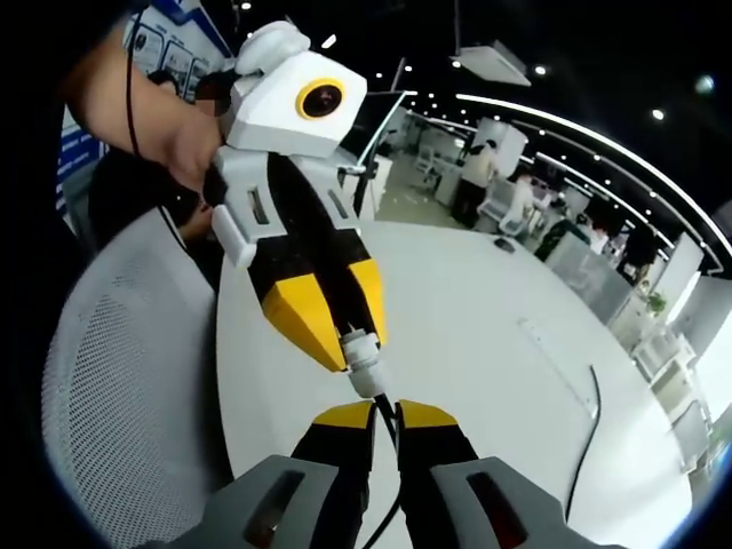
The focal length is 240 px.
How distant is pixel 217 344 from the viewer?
0.256 metres

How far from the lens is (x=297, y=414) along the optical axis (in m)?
0.227

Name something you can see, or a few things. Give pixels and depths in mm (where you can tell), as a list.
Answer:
- cable [391, 439]
- gland [364, 358]: 110 mm

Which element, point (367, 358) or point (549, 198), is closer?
point (367, 358)

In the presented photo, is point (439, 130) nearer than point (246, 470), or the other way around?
point (246, 470)

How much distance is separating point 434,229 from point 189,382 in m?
0.783

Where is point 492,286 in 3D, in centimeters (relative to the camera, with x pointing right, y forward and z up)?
(30.4, 58.9, -0.6)

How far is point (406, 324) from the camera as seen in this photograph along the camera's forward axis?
0.391m

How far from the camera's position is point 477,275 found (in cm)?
61.4

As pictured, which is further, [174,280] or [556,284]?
[556,284]

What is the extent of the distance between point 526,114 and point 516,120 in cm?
48.2

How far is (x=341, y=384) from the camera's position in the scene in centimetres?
27.4

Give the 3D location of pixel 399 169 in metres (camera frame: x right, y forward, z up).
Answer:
(0.461, 4.541, 2.334)

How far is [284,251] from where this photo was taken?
10.1 cm

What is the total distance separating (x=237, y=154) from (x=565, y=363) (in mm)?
655

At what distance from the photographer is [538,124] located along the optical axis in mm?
3360

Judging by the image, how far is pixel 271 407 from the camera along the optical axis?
0.222m

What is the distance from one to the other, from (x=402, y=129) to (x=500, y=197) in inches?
129.88
